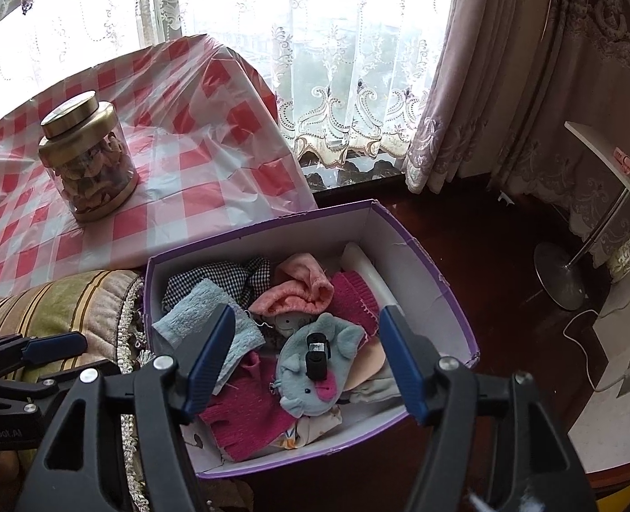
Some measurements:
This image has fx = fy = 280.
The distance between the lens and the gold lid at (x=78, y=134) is 225 mm.
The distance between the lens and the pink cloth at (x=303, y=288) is 333 mm.
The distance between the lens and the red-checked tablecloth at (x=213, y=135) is 404 mm.
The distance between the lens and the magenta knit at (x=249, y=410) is 257 mm.
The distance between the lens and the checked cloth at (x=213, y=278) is 302 mm.
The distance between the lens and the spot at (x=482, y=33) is 566 mm.
